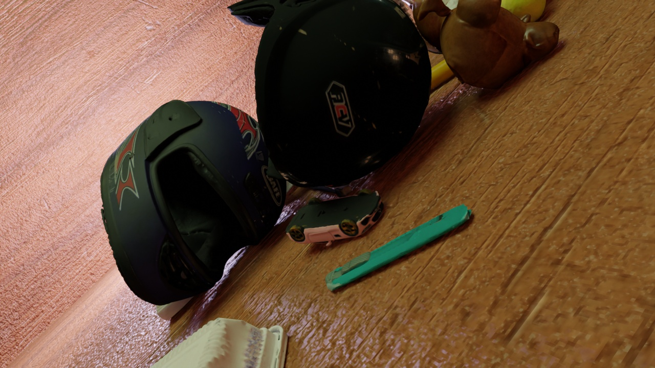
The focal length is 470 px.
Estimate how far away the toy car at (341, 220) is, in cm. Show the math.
Edge pixels: (286, 228), (383, 210)
Physical size ≈ 10.5 cm
Size in the image = sqrt((383 - 286)^2 + (228 - 210)^2) = 99 px
Depth = focal length * physical size / size in the image = 470 * 10.5 / 99 = 49.8 cm
